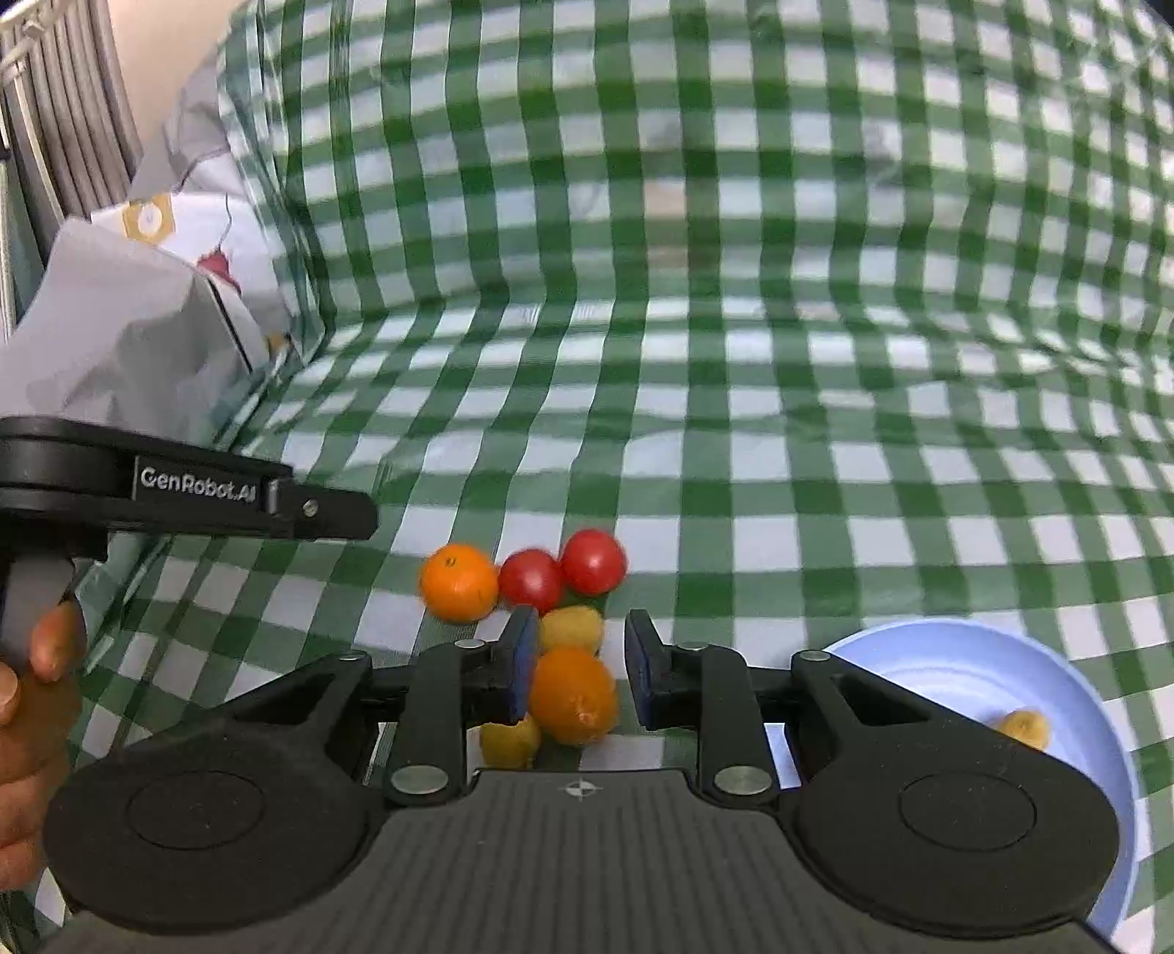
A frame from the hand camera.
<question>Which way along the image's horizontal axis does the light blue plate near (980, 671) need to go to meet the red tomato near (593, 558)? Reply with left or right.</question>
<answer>Left.</answer>
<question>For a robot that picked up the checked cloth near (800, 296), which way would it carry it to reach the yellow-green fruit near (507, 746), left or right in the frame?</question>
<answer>Left.</answer>
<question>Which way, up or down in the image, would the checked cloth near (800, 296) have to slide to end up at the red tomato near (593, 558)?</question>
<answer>Down.</answer>
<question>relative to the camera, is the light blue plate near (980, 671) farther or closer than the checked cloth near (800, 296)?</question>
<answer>Closer.</answer>
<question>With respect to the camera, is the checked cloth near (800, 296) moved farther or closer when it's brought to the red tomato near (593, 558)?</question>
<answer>Closer.</answer>
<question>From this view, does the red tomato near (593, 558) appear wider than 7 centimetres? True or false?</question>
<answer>False.</answer>
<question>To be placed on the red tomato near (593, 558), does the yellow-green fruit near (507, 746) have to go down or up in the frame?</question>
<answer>Up.</answer>
